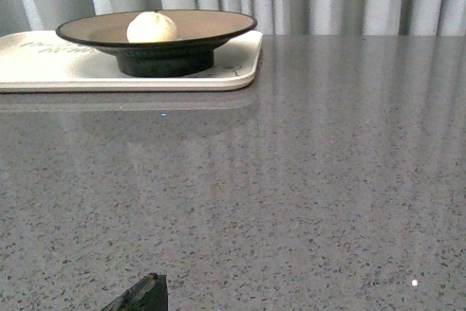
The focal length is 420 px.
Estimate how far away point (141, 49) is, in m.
0.42
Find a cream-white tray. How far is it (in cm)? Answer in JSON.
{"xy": [20, 60], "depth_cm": 52.9}
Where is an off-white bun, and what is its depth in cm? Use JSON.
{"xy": [151, 25], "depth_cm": 45.7}
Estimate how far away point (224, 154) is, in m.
0.32
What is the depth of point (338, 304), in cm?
18.6
